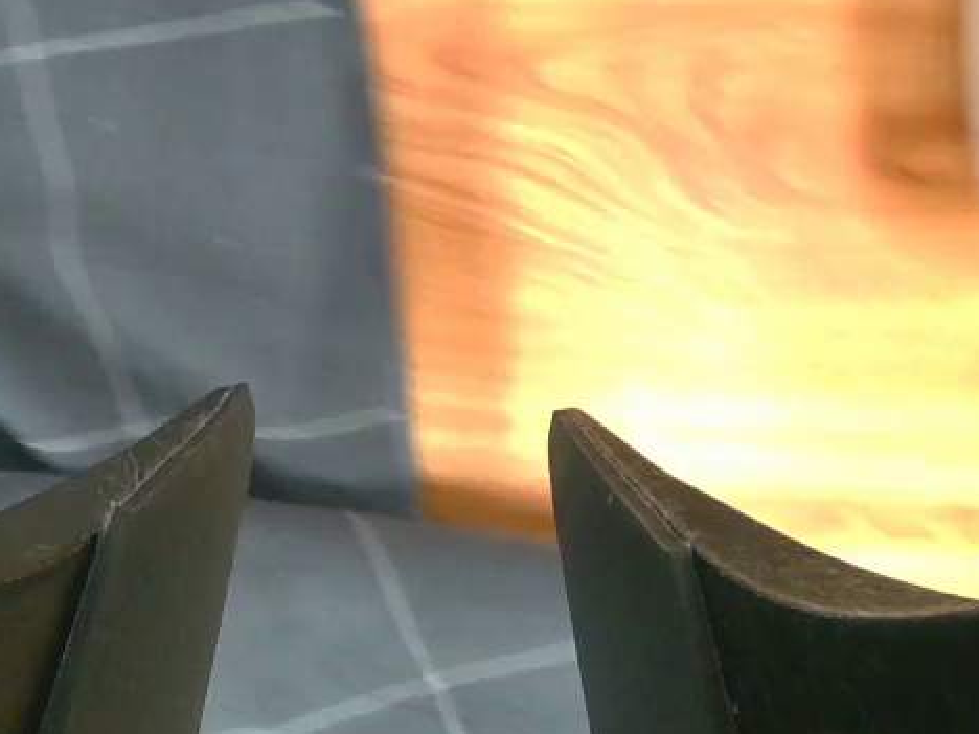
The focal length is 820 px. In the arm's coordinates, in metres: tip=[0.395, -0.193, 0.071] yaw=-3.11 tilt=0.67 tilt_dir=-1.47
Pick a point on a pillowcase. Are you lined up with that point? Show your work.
Pillowcase: pixel (76, 226)
Spot straight below the gripper: (412, 349)
Gap right in the picture ≈ -0.082 m
Gap up in the picture ≈ 0.029 m
Picture right, in the arm's axes = (cos(yaw), sin(yaw)) = (cos(-3.11), sin(-3.11)) = (-1.000, -0.032)
Picture up, in the arm's axes = (-sin(yaw), cos(yaw)) = (0.032, -1.000)
Move = gap right × picture right + gap up × picture up = -0.082 × (-1.000, -0.032) + 0.029 × (0.032, -1.000) = (0.083, -0.026) m
Target = tip + move = (0.395, -0.193) + (0.083, -0.026) = (0.478, -0.219) m
Distance to move = √(0.083² + (-0.026)²) = 0.087 m
Lined up (within 0.02 m)? 0.087 ≥ 0.02, so no
